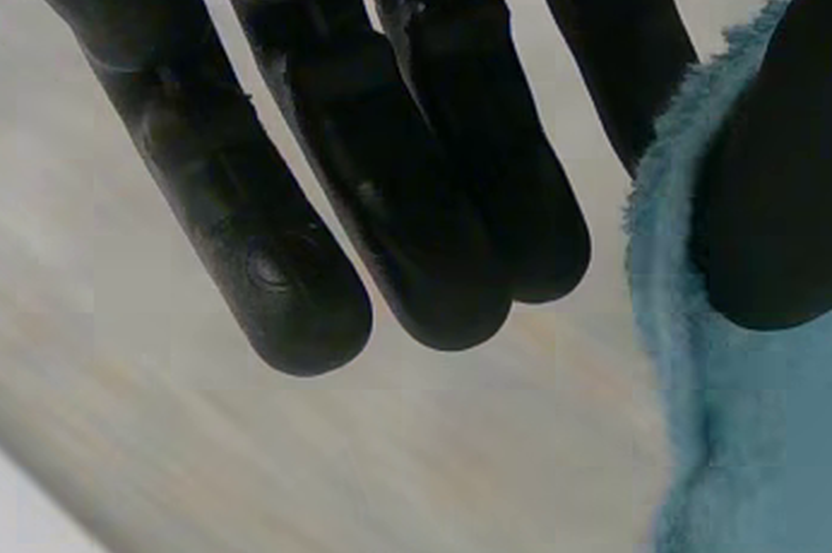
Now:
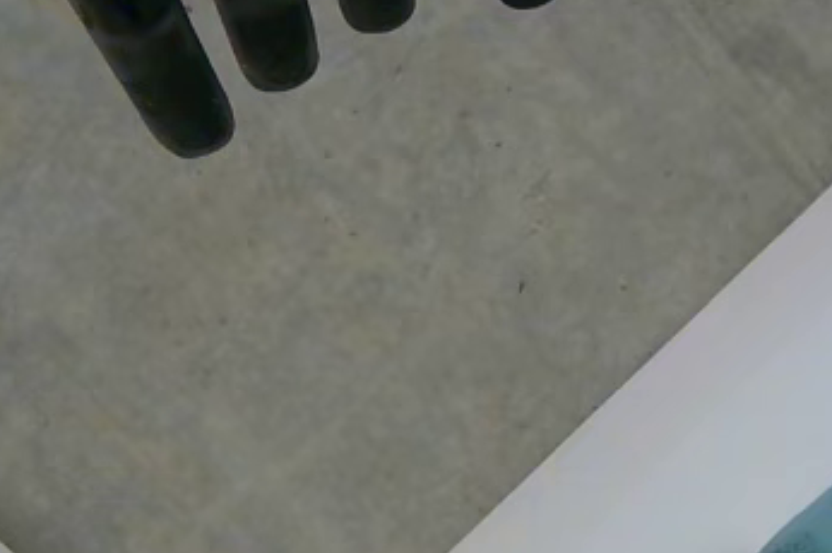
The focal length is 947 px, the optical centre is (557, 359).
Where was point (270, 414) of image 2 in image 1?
out of view
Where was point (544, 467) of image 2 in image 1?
out of view
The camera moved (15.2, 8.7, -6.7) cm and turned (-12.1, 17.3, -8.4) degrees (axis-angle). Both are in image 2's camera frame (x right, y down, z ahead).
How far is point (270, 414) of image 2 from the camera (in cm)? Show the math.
In image 1: out of view, so can't triangulate
Estimated depth ≈ 62.9 cm
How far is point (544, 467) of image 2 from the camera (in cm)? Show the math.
In image 1: out of view, so can't triangulate
Estimated depth ≈ 65.0 cm
